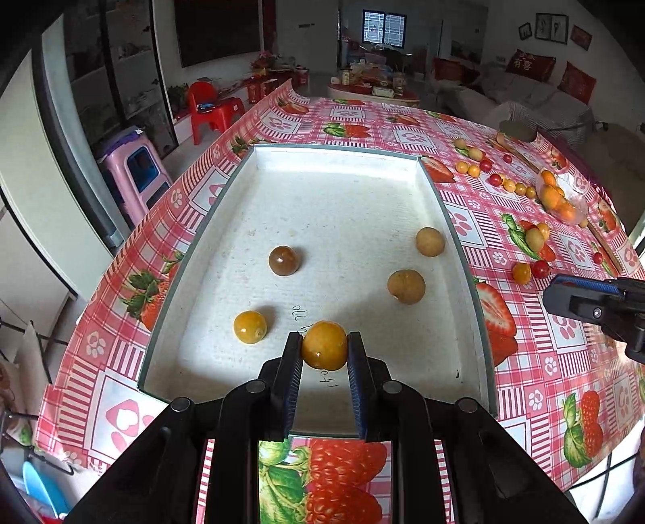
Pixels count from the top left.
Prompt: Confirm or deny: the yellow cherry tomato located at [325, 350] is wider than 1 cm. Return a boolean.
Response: true

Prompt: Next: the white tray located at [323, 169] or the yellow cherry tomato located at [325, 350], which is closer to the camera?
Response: yellow cherry tomato

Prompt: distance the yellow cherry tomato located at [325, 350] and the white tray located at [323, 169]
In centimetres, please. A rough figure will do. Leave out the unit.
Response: 25

